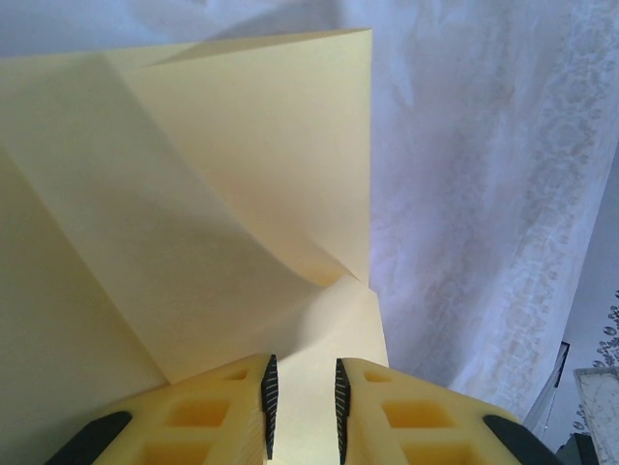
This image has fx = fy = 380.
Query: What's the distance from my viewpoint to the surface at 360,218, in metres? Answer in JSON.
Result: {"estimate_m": 0.107}
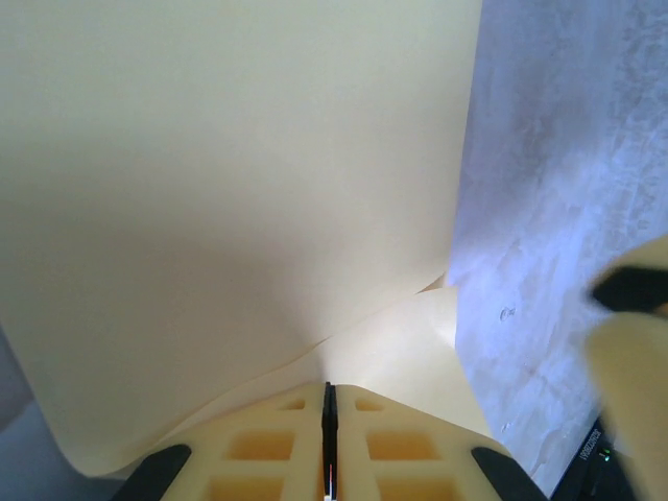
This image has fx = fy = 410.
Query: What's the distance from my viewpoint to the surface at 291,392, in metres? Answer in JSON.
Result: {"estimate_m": 0.084}
